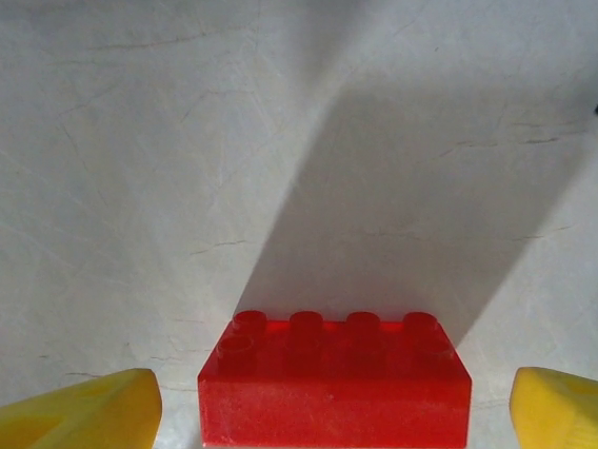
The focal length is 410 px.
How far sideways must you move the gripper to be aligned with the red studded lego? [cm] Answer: 0.6 right
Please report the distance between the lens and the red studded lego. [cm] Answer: 9.4
